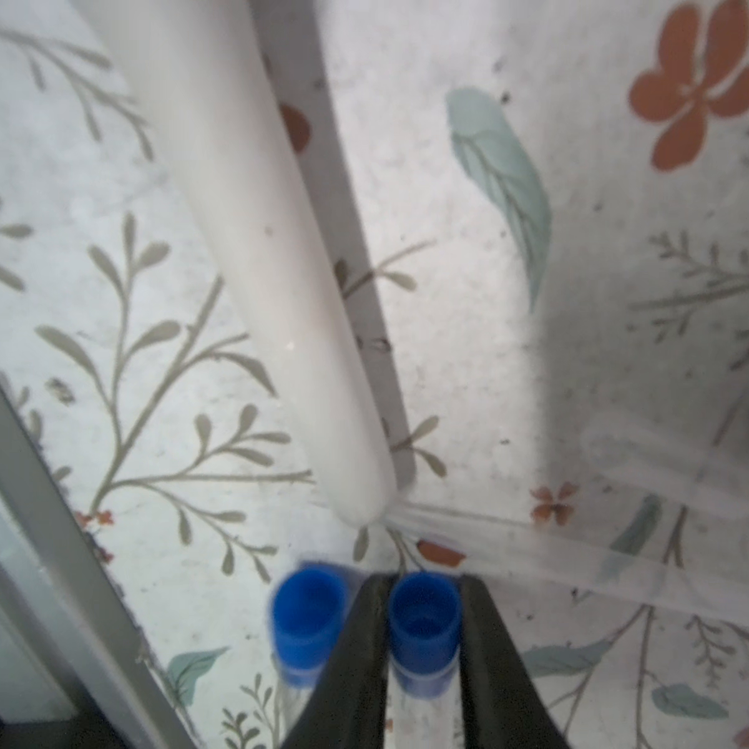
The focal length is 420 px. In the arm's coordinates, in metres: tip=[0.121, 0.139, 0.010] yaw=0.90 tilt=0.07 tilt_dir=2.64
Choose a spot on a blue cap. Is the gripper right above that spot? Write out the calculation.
Blue cap: pixel (310, 602)
Going straight down, the gripper lands at: (419, 602)
Gap right in the picture ≈ -0.022 m
Gap up in the picture ≈ 0.007 m
Picture right, in the arm's axes = (cos(yaw), sin(yaw)) = (cos(0.90), sin(0.90)) = (0.622, 0.783)
Picture up, in the arm's axes = (-sin(yaw), cos(yaw)) = (-0.783, 0.622)
Move = gap right * picture right + gap up * picture up = -0.022 * (0.622, 0.783) + 0.007 * (-0.783, 0.622) = (-0.019, -0.013) m
New position = tip + move = (0.121, 0.139) + (-0.019, -0.013) = (0.102, 0.126) m
Length of the move = sqrt((-0.019)^2 + (-0.013)^2) = 0.023 m
Lined up (within 0.02 m)? 0.023 >= 0.02, so no
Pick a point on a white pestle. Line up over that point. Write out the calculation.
White pestle: pixel (185, 53)
Going straight down, the gripper lands at: (419, 602)
Gap right in the picture ≈ -0.025 m
Gap up in the picture ≈ 0.094 m
Picture right, in the arm's axes = (cos(yaw), sin(yaw)) = (cos(0.90), sin(0.90)) = (0.622, 0.783)
Picture up, in the arm's axes = (-sin(yaw), cos(yaw)) = (-0.783, 0.622)
Move = gap right * picture right + gap up * picture up = -0.025 * (0.622, 0.783) + 0.094 * (-0.783, 0.622) = (-0.089, 0.039) m
New position = tip + move = (0.121, 0.139) + (-0.089, 0.039) = (0.032, 0.178) m
Length of the move = sqrt((-0.089)^2 + 0.039^2) = 0.097 m
Lined up before moving (within 0.02 m)? 0.097 >= 0.02, so no
